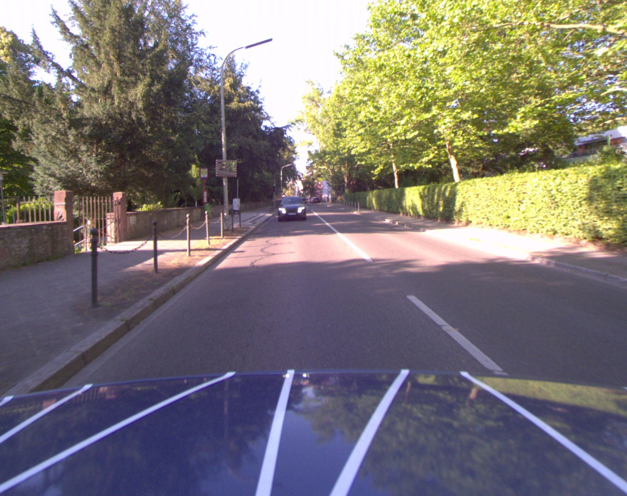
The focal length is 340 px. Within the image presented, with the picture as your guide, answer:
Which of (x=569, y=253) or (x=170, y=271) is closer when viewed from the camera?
(x=170, y=271)

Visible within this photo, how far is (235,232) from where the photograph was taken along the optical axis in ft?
50.7

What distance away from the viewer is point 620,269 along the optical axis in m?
7.18

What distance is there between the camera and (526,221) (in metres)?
11.2

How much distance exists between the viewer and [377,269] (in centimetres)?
766

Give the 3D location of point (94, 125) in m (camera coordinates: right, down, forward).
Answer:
(-7.33, -4.05, 10.33)

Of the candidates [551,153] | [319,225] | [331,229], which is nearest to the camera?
[331,229]

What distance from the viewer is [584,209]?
354 inches

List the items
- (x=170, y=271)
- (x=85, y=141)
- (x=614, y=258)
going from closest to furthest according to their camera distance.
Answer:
(x=170, y=271) < (x=614, y=258) < (x=85, y=141)

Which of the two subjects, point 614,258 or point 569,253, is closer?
point 614,258

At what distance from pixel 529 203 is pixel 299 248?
7357 mm

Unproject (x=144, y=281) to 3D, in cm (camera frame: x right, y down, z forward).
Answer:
(-331, 63, 648)

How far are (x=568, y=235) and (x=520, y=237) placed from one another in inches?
73.7

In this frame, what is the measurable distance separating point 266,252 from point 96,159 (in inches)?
264

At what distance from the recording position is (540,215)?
10568mm

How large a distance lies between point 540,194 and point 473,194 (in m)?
3.78

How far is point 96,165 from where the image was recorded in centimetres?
1074

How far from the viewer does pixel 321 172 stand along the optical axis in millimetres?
72355

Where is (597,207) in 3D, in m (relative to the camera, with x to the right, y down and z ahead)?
(6.84, -1.03, 8.62)

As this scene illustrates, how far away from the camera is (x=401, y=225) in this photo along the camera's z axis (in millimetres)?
17876

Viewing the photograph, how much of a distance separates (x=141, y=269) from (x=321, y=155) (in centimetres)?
5312

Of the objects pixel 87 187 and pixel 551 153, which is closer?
pixel 87 187

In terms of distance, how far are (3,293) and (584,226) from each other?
12.7 metres
